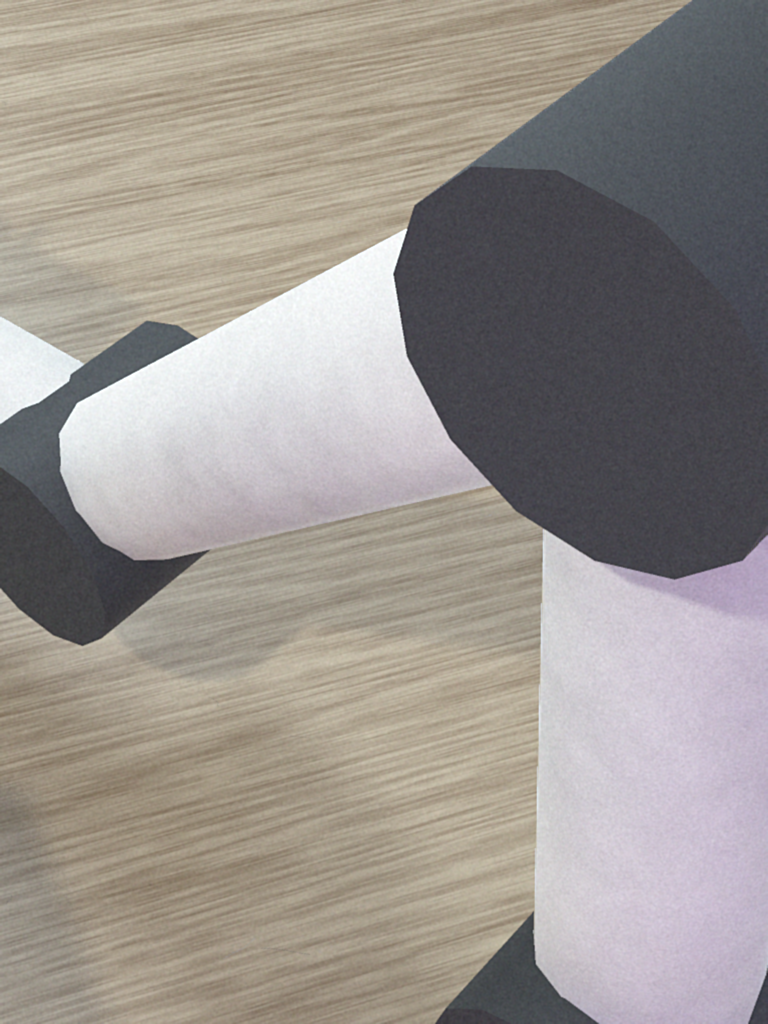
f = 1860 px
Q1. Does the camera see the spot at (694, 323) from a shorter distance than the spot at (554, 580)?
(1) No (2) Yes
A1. (2) Yes

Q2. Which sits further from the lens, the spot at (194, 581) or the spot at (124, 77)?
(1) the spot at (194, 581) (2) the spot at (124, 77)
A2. (2) the spot at (124, 77)

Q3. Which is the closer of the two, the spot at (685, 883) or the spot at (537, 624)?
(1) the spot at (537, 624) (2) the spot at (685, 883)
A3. (2) the spot at (685, 883)

